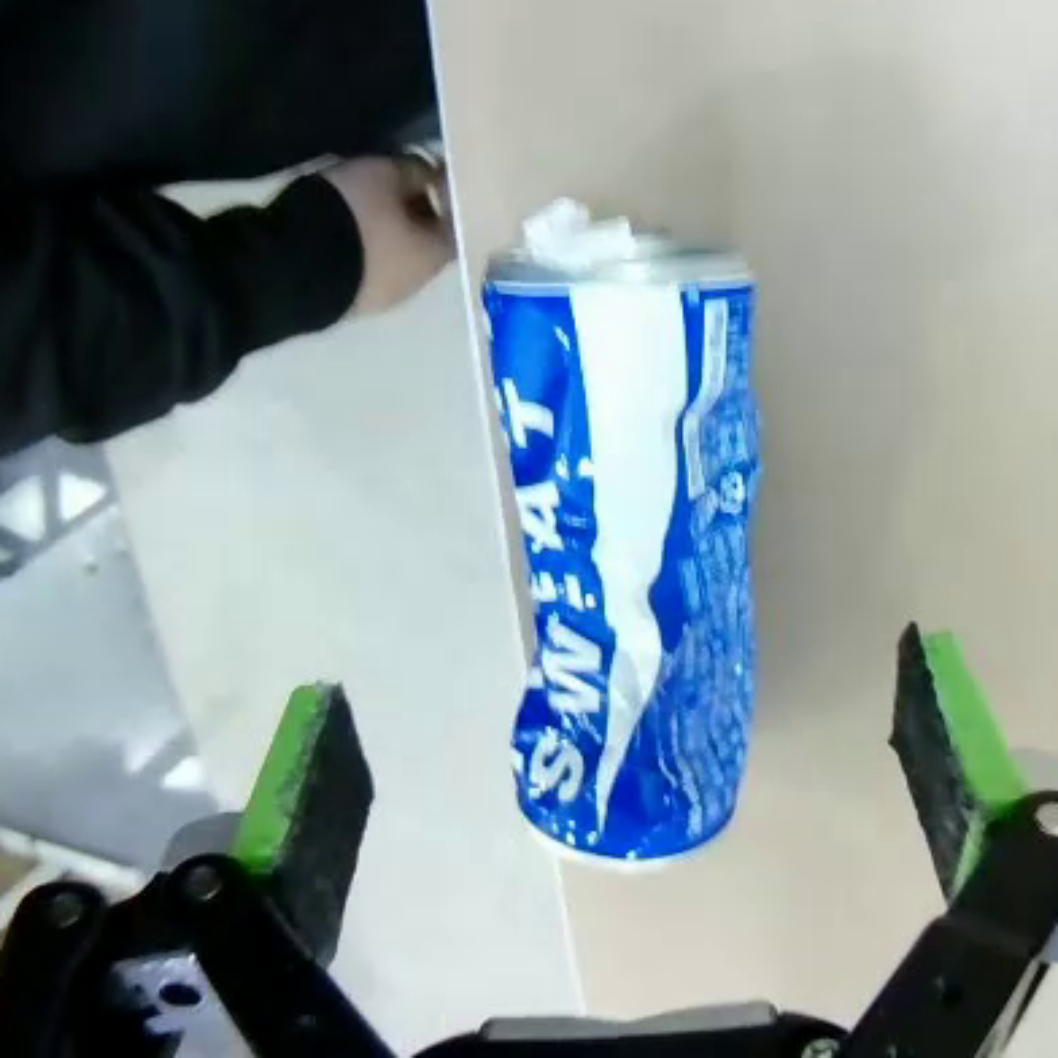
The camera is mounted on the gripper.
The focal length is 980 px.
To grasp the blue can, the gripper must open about 44 mm.
